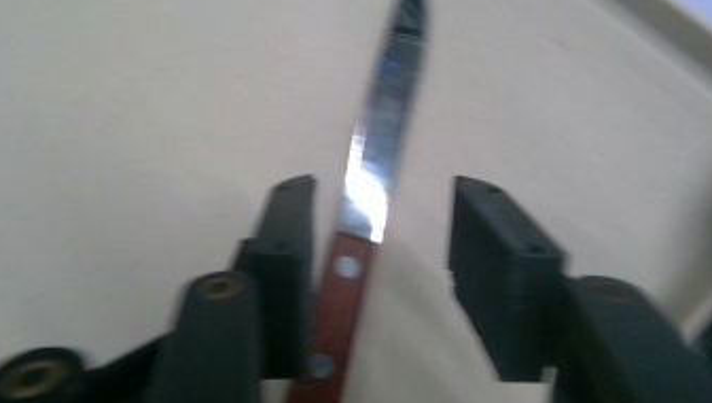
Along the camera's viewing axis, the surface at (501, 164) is 6.0 inches out.
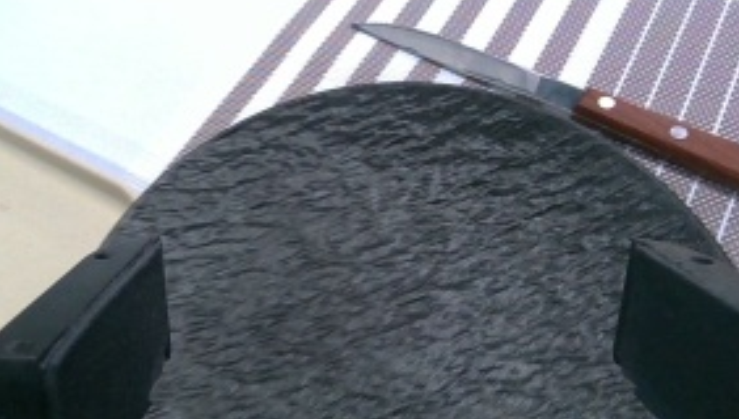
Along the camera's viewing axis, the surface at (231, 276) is 7.5 inches out.
